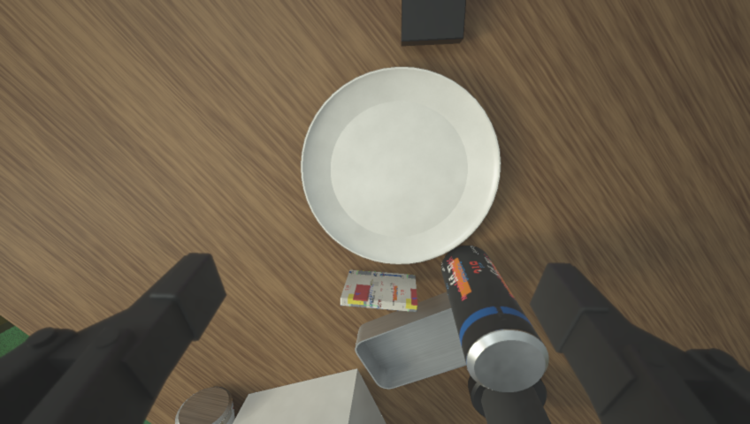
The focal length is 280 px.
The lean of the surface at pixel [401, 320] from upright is 0°.
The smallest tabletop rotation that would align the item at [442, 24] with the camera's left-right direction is 1°.
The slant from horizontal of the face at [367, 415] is 90°.
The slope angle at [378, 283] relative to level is 90°.
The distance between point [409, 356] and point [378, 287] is 13.0 cm.
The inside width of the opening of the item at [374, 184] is 18.7 cm.
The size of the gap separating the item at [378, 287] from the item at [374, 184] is 2.1 cm.
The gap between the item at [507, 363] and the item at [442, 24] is 19.1 cm.
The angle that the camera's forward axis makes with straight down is 20°.
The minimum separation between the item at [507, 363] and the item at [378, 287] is 3.0 cm.
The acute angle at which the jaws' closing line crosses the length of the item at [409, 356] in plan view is 29°.
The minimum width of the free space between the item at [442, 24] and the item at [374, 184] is 1.9 cm.
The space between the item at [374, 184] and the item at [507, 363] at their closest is 0.6 cm.
